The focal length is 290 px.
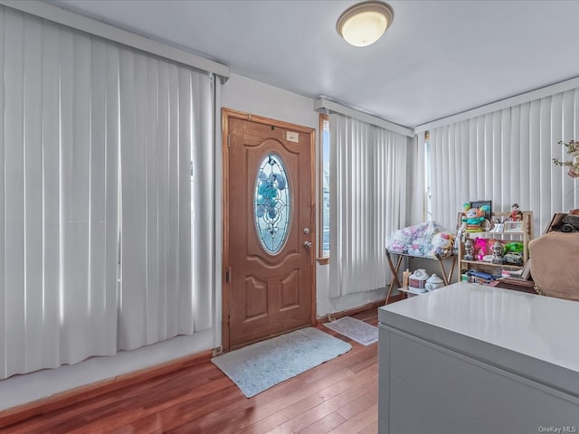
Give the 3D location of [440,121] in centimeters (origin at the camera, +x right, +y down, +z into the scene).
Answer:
(186, -118, 352)

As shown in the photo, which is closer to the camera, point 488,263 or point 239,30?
point 239,30

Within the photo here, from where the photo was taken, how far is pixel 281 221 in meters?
2.78

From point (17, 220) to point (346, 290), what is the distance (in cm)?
282

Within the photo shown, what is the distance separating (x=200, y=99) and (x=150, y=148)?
567 mm

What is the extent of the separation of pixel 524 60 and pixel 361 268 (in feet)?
7.74

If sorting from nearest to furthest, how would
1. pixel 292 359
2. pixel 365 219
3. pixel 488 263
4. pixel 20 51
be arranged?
pixel 20 51
pixel 292 359
pixel 488 263
pixel 365 219

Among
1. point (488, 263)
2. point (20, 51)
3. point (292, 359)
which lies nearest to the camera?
point (20, 51)

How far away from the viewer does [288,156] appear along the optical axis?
279cm

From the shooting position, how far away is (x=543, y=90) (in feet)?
8.72

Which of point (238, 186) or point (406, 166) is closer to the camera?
point (238, 186)

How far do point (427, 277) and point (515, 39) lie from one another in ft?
7.87

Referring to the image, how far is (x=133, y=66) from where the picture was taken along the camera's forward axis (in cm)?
196

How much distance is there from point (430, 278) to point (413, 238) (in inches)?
19.2

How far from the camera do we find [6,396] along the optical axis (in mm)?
1627

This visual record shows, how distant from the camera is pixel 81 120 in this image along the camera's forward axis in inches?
70.4

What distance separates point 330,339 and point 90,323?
1.91 metres

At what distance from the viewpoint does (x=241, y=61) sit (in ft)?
7.46

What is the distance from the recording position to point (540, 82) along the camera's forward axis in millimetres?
2600

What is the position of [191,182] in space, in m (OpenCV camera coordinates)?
(-0.76, -0.27, 2.21)

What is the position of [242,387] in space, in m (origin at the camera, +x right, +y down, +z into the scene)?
(-0.32, 1.16, 1.94)

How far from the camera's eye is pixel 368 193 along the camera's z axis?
3.40 meters

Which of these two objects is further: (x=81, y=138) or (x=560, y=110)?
(x=560, y=110)
